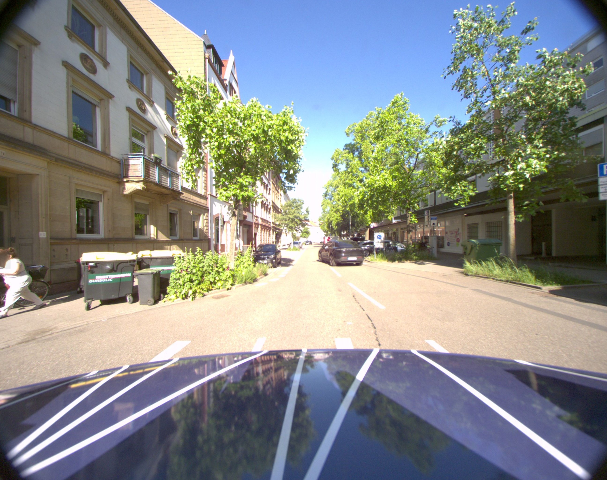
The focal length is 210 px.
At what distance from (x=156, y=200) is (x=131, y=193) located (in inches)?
83.7

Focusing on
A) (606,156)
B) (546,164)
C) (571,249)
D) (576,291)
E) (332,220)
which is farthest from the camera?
(332,220)

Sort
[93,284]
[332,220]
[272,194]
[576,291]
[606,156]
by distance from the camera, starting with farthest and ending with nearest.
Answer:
[332,220] > [272,194] > [606,156] > [576,291] > [93,284]

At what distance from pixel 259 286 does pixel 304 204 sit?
1003 inches

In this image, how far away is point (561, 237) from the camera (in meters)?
14.1

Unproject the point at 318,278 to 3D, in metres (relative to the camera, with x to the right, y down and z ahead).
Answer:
(0.62, 1.65, 9.69)

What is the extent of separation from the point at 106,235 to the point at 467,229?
2417 centimetres

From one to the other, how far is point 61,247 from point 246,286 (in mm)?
5775

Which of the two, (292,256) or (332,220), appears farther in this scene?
(332,220)

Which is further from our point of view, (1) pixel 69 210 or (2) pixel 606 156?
(2) pixel 606 156

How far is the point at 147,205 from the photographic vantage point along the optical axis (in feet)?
34.0

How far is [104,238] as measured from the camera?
318 inches

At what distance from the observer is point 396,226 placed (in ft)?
106

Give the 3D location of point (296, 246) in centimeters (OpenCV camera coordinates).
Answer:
(-129, 65, 3379)

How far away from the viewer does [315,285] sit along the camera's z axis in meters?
8.22

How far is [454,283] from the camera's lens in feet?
28.2

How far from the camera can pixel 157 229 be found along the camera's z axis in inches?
424

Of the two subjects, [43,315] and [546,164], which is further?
[546,164]

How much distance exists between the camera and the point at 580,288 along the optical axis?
689cm

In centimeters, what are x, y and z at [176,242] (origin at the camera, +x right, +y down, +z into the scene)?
(-724, 1, 1204)

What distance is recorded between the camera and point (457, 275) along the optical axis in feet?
33.2

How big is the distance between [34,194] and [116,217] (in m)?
2.56

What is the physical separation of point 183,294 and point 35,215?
4708 mm
